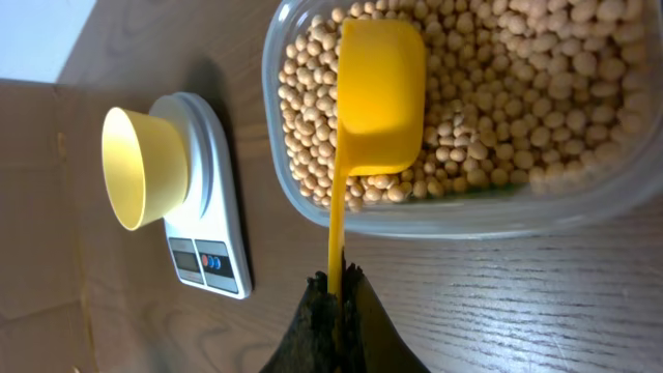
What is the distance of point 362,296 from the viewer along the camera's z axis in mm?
77

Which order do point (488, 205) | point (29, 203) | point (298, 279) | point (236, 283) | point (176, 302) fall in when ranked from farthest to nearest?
point (29, 203) → point (176, 302) → point (236, 283) → point (298, 279) → point (488, 205)

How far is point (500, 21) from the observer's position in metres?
0.125

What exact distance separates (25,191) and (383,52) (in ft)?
3.571

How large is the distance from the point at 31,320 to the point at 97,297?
20.4 centimetres

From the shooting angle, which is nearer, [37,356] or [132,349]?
[132,349]

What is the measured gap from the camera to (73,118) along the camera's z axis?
31.49 inches

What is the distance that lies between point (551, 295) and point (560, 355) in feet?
0.098

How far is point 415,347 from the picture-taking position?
0.718ft

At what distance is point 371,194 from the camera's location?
14.9 centimetres

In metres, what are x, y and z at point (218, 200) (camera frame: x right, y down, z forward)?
(-0.106, 0.015, 0.324)

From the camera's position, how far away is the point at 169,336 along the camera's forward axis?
0.520m

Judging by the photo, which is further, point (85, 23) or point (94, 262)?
point (94, 262)

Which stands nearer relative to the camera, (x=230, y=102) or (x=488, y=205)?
(x=488, y=205)

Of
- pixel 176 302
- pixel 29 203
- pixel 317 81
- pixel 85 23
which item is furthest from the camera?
pixel 29 203

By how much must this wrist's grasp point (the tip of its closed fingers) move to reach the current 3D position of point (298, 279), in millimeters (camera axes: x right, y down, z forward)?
(-25, 47, 197)

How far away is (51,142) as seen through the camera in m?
0.904

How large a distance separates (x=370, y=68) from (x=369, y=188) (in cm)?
5.3

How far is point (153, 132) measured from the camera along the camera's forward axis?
302mm

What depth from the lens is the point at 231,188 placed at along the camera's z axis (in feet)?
1.080

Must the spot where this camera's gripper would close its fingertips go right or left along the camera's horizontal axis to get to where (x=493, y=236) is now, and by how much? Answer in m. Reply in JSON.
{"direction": "right", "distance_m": 0.057}

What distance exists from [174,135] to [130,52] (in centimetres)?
28.9

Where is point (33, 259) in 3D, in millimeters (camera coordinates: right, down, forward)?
(-758, 193, 856)

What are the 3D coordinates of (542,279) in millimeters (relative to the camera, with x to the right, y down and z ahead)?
(106, 47, 165)

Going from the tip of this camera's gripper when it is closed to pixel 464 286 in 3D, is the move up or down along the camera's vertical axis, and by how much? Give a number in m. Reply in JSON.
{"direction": "down", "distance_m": 0.024}

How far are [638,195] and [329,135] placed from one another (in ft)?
0.370

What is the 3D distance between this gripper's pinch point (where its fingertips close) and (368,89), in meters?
0.074
